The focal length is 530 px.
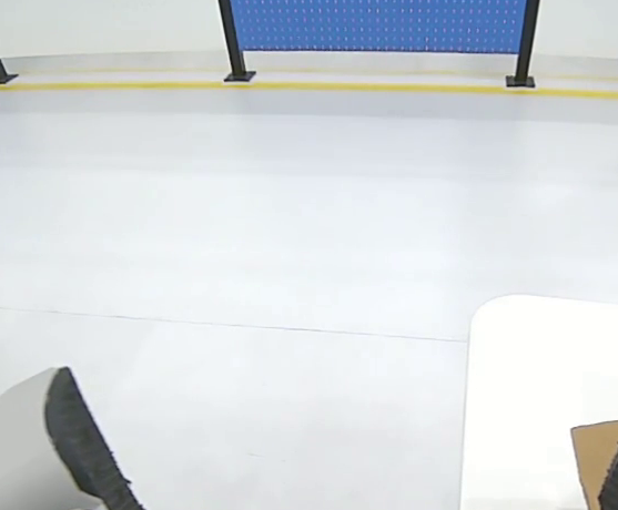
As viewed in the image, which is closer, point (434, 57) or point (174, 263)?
point (174, 263)

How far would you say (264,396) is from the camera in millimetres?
1303

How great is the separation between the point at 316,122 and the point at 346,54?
1.933 ft

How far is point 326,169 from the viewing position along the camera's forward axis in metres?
2.233

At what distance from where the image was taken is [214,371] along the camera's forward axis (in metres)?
1.387

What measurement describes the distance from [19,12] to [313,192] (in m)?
2.201

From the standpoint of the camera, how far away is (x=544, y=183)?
203.3 centimetres

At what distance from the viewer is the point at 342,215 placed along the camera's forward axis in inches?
76.66

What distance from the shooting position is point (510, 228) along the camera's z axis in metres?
1.805

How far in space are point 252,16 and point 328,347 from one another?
212.8 cm

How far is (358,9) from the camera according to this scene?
2.859m

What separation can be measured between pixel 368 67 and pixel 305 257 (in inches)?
62.50

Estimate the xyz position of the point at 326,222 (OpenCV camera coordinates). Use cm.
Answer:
(6.3, -10.9, 191.9)

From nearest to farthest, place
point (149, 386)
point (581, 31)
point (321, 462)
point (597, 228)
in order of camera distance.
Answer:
point (321, 462)
point (149, 386)
point (597, 228)
point (581, 31)

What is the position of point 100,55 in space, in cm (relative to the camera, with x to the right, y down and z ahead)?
(-112.7, -105.9, 330.5)

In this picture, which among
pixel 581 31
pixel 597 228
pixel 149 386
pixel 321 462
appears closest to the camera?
pixel 321 462

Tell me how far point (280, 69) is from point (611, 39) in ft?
5.426

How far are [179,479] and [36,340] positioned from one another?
0.675m

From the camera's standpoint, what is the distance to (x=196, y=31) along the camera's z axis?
3.102 meters

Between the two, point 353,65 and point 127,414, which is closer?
point 127,414

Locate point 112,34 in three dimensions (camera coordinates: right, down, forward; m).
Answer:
(-1.029, -1.138, 3.223)

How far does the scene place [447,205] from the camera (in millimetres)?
1957

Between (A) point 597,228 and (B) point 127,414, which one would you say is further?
(A) point 597,228
